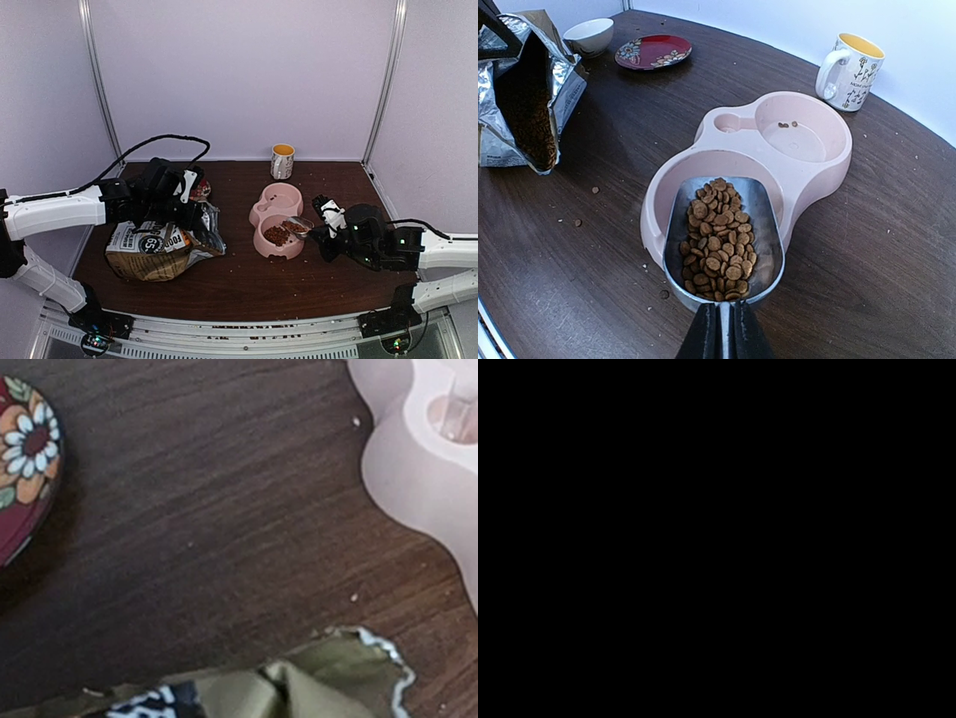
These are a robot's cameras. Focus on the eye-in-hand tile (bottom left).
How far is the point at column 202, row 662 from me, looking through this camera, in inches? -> 10.9 in.
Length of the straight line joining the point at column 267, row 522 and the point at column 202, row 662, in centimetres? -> 8.3 cm.
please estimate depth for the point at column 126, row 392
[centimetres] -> 35.6 cm.
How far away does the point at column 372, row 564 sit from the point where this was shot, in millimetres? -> 297 mm.
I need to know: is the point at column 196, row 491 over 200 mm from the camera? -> Yes.
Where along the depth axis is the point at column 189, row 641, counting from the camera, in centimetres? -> 28.2 cm.
